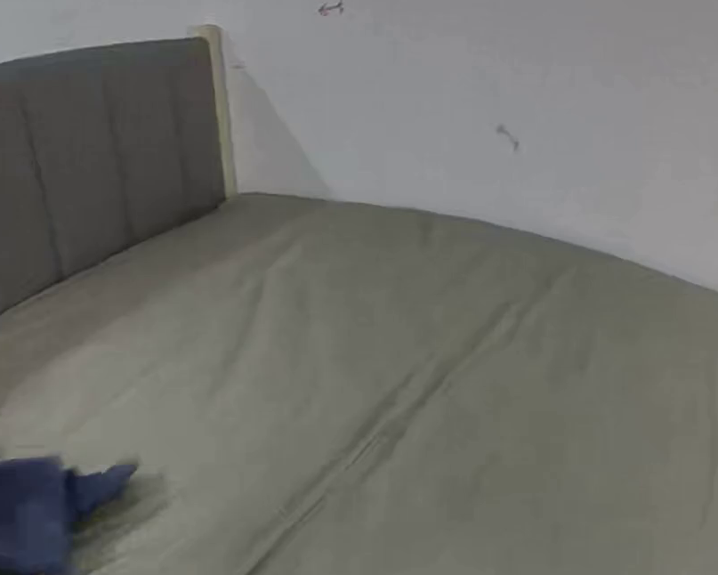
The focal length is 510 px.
<question>How far does pixel (633, 281) lie from the point of view of this shot? Use centimetres. Digits only.</question>
<answer>78.4</answer>
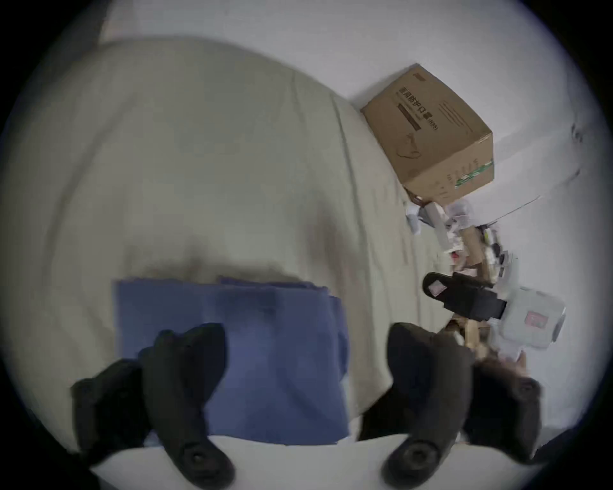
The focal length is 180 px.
<question>How far does pixel (306, 228) lie from the point of view of this shot? Use centimetres. Digits only.</question>
<answer>26.7</answer>
